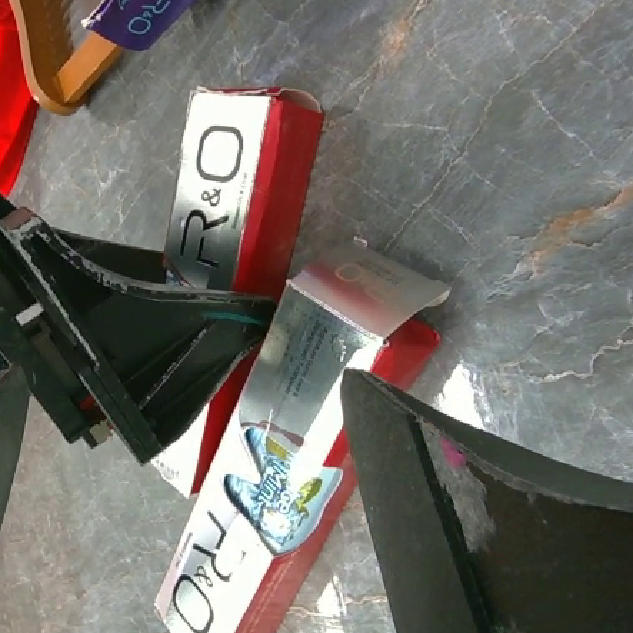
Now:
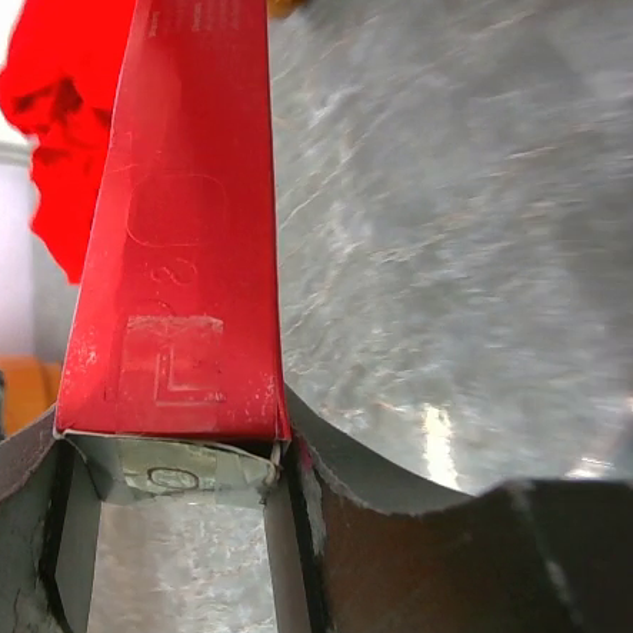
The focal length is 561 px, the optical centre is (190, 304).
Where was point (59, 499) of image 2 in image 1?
on the gripper
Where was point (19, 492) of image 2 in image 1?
on the gripper
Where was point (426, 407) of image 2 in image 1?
hidden
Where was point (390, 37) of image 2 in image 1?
[142, 137]
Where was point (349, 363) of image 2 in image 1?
hidden
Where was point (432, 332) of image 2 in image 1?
hidden
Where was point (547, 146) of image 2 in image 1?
hidden
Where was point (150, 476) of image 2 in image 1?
moved
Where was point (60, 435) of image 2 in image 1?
on the gripper
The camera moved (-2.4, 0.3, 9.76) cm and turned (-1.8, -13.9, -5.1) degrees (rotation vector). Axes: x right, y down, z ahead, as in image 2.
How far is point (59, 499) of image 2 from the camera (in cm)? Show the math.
Match in image 1: it moves with the camera, so can't triangulate
Depth by eye ≈ 9.1 cm
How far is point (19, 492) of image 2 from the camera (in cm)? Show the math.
Match in image 1: it moves with the camera, so can't triangulate
Depth by eye ≈ 7.2 cm
